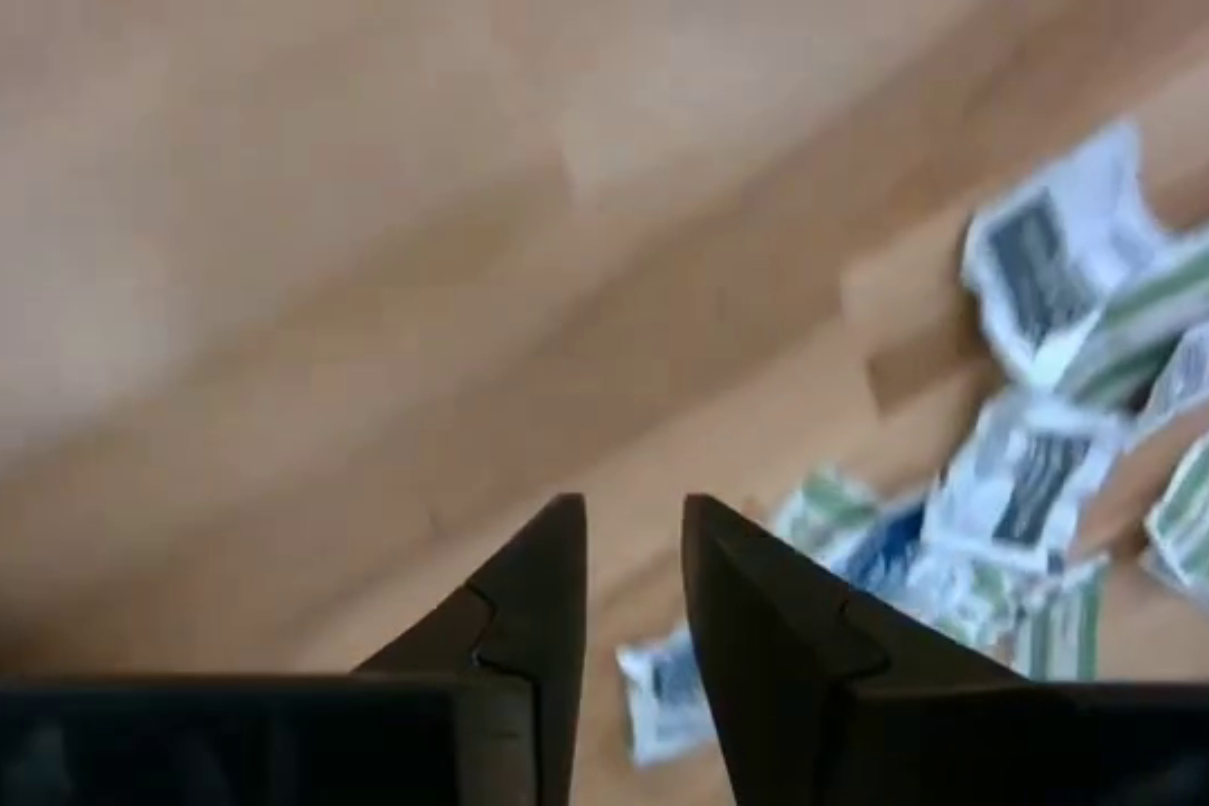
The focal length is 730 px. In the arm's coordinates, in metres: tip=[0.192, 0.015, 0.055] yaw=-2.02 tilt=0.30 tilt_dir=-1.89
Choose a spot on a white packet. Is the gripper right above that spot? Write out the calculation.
White packet: pixel (1066, 238)
Spot straight below the gripper: (533, 412)
Offset right in the picture ≈ 0.138 m
Offset up in the picture ≈ 0.036 m
Picture right, in the arm's axes = (cos(yaw), sin(yaw)) = (cos(-2.02), sin(-2.02)) = (-0.434, -0.901)
Picture up, in the arm's axes = (-sin(yaw), cos(yaw)) = (0.901, -0.434)
Move = offset right × picture right + offset up × picture up = 0.138 × (-0.434, -0.901) + 0.036 × (0.901, -0.434) = (-0.027, -0.140) m
New position = tip + move = (0.192, 0.015) + (-0.027, -0.140) = (0.165, -0.125) m
Distance to move = √((-0.027)² + (-0.140)²) = 0.143 m
Lined up (within 0.02 m)? 0.143 ≥ 0.02, so no
